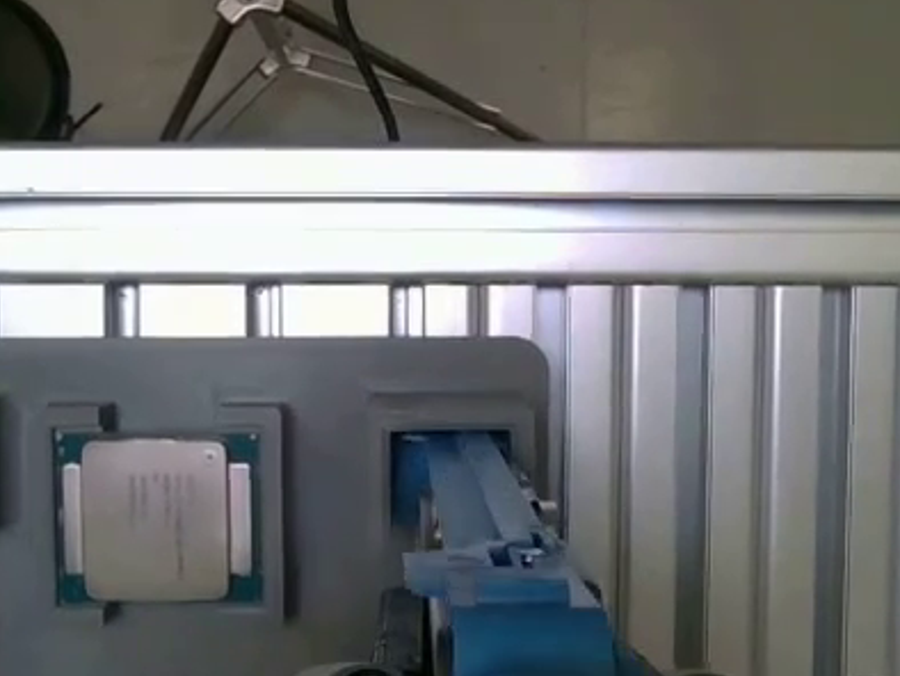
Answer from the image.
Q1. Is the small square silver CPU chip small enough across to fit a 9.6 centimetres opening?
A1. yes

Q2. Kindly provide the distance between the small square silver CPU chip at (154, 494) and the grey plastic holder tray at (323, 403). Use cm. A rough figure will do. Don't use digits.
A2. five centimetres

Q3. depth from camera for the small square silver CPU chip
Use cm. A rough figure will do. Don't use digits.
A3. twenty-four centimetres

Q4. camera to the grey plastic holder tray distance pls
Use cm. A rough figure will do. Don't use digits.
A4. twenty-five centimetres

